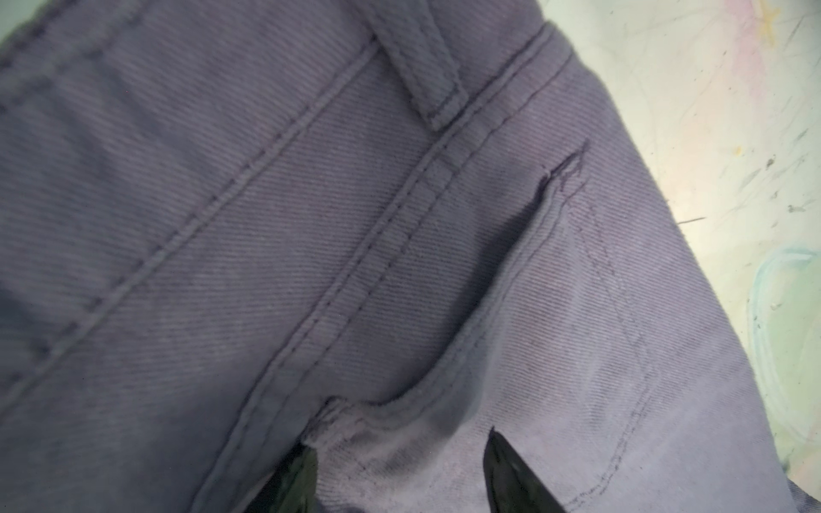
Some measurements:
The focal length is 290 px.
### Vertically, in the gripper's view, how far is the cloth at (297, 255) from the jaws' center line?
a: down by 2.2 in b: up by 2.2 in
b

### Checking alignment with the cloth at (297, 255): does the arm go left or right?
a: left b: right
a

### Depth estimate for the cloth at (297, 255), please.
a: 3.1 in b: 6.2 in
a

